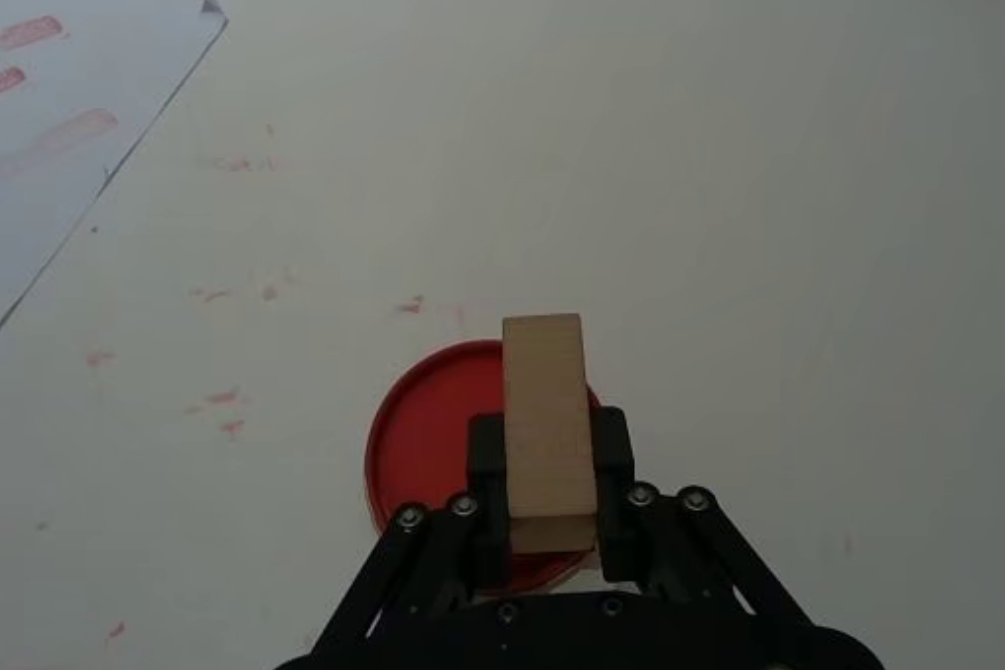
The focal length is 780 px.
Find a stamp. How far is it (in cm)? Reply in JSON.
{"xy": [546, 442], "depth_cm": 15.9}
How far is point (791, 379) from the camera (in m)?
0.227
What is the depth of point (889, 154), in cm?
26.3
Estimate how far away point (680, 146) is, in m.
0.266
